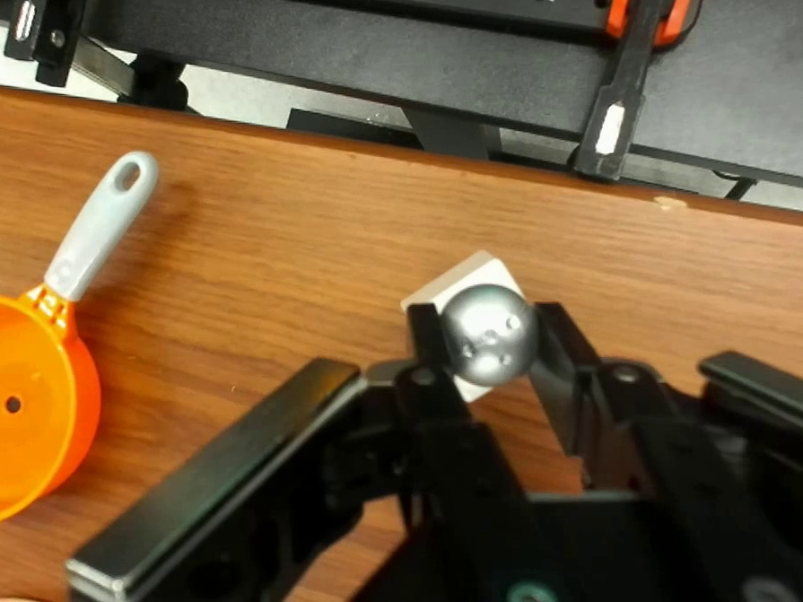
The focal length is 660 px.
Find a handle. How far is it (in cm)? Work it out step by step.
Location: (111, 208)
Edges: (54, 291), (148, 154)
Apparent size = sqrt((148 - 54)**2 + (291 - 154)**2) = 166 px
Real size ~ 6.5 cm
Depth = focal length * real size / apparent size = 660 * 6.5 / 166 = 25.8 cm
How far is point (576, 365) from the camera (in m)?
0.13
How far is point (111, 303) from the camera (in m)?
0.28
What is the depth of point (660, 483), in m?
0.09
